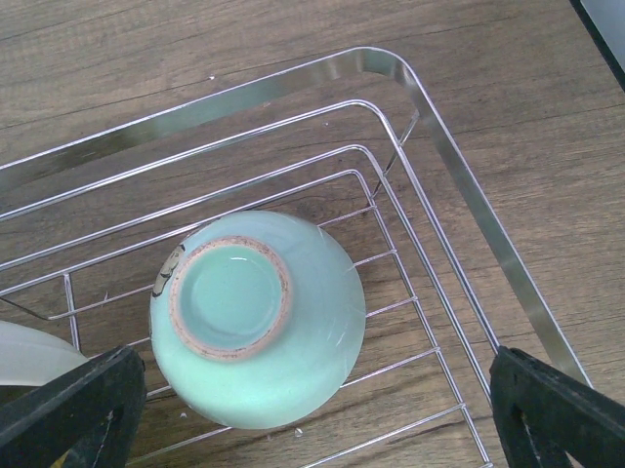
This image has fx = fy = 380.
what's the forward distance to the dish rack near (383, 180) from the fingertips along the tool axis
0.133 metres
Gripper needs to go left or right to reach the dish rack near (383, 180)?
right
